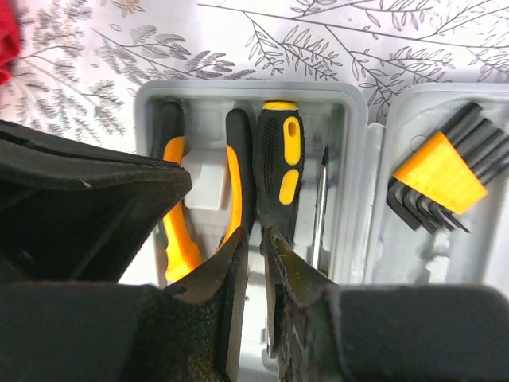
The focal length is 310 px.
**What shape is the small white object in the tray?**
roughly square with rounded corners

**Still short of the screwdriver located at [278, 151] after the jaws advance 60 mm straight ahead? (Y/N)**
N.

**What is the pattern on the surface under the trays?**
leafy branches on white

**The gripper needs to line up with the screwdriver located at [278, 151]; what side-to-side move does that take? (Unit: millimeters) A rough figure will do.**
Right: 11 mm.

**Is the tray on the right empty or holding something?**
holding something

